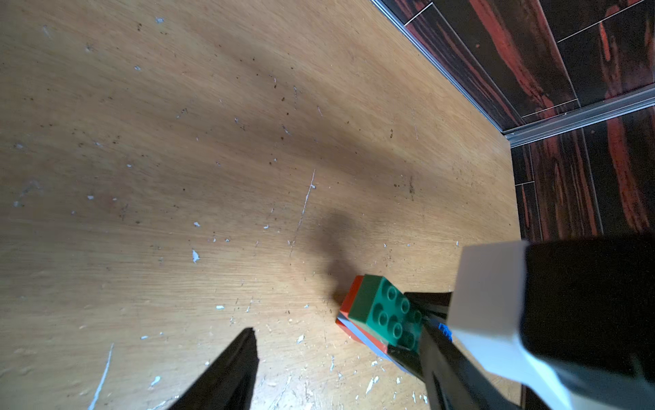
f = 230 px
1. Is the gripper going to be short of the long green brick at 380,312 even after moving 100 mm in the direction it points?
Nope
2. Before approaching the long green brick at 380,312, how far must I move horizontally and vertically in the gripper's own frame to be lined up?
Right: 3.3 cm, down: 4.7 cm
